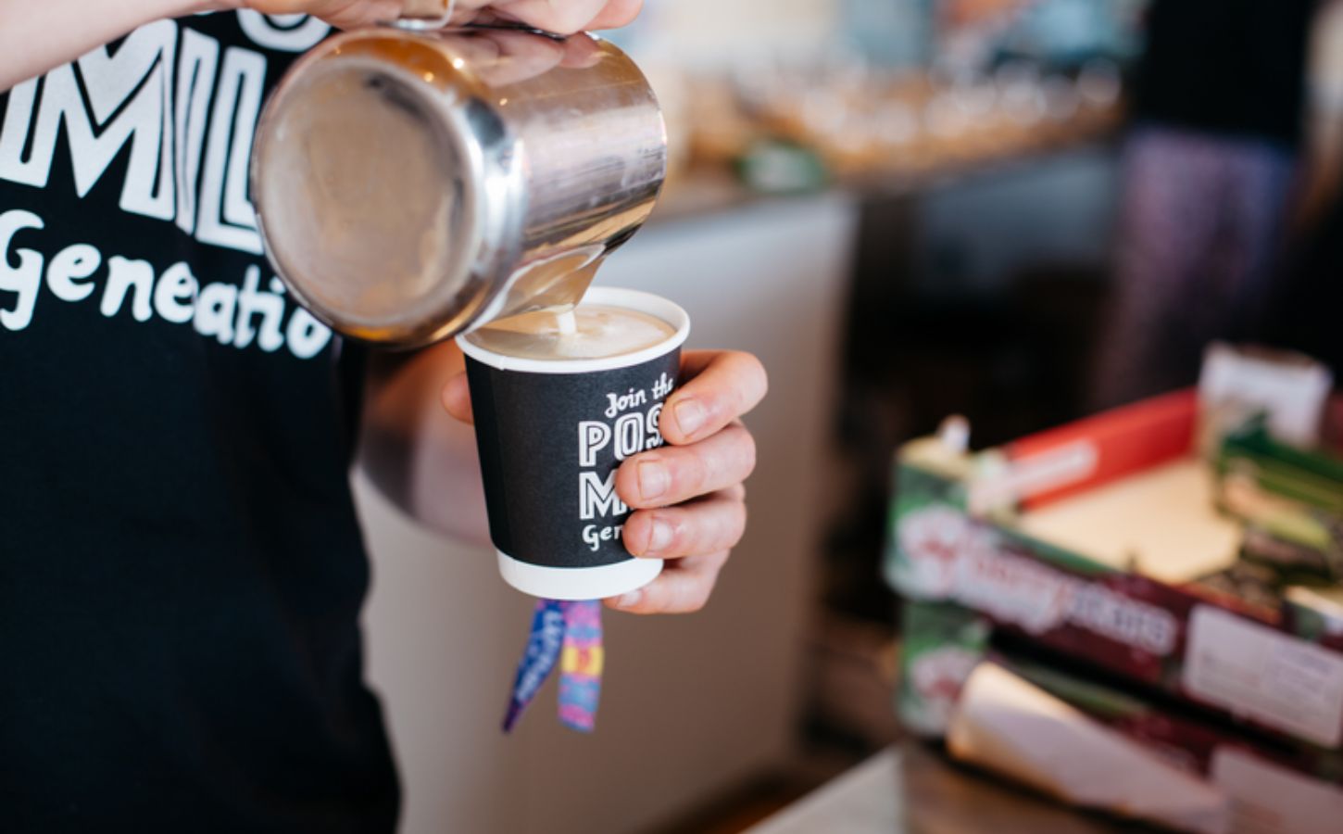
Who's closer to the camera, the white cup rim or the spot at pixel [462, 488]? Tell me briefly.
The white cup rim is closest.
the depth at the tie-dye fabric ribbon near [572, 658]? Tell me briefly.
About 30.1in.
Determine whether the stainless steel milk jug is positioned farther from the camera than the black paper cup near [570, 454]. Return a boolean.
False
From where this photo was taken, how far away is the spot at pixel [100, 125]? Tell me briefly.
Roughly 29.2in.
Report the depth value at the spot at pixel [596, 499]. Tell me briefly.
It's 27.0in away.
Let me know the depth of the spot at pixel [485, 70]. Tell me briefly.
Approximately 23.4in.
